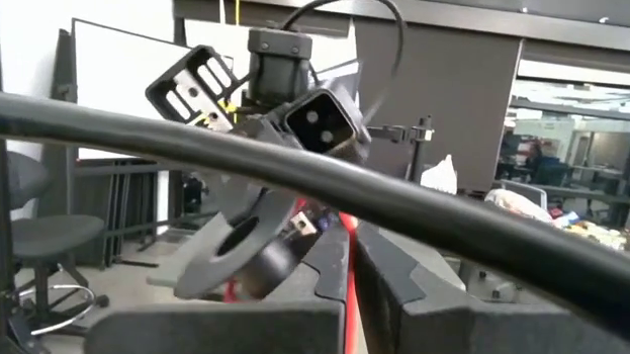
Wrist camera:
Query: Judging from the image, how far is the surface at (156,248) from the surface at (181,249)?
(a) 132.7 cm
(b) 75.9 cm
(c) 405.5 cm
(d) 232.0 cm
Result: (d)
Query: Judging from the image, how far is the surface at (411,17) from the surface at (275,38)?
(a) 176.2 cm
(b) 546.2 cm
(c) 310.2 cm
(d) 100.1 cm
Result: (c)
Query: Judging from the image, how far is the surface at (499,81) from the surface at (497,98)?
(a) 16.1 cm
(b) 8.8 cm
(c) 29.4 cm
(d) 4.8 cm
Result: (a)
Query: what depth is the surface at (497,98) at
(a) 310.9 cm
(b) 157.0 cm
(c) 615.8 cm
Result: (a)
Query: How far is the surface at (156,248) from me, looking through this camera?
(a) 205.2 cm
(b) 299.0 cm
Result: (b)
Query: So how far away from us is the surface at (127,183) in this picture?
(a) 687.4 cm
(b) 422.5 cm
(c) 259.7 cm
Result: (c)
